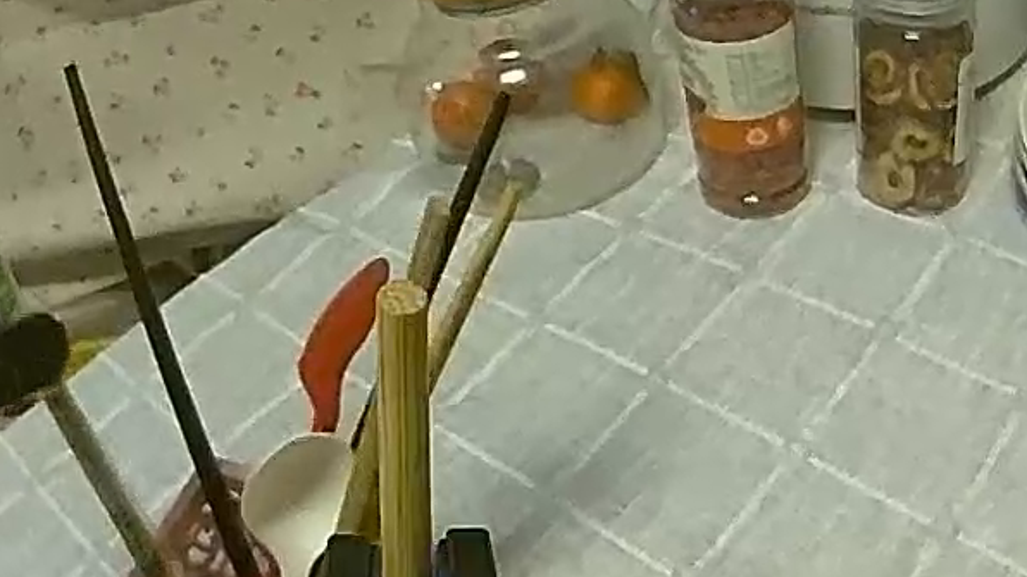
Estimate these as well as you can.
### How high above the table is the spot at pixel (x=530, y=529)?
0.0 centimetres

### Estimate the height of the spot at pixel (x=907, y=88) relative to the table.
6.7 centimetres

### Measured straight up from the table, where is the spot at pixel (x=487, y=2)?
11.3 centimetres

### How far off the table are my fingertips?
23.7 centimetres

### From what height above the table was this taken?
34.8 centimetres

